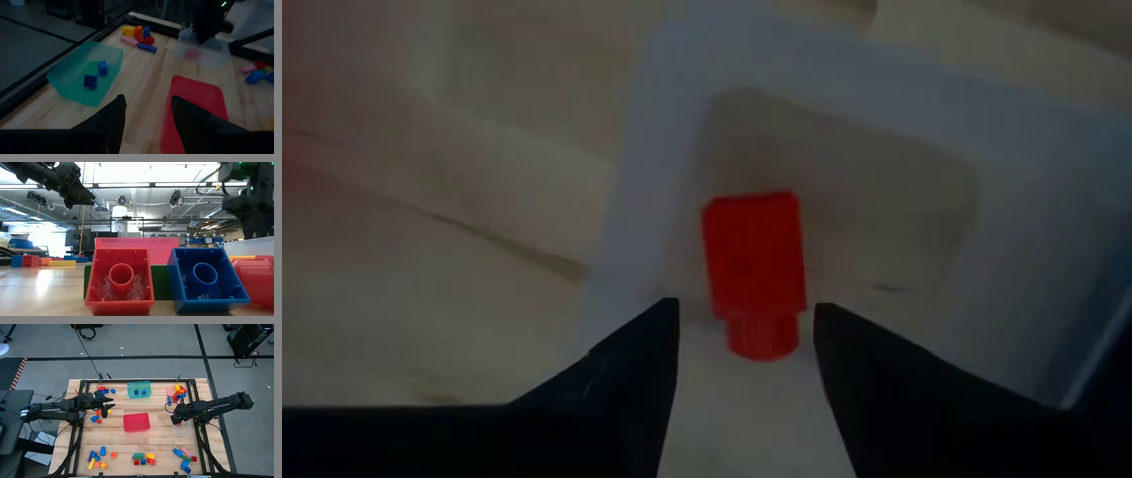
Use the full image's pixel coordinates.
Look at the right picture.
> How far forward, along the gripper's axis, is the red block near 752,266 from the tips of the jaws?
3.9 centimetres ahead.
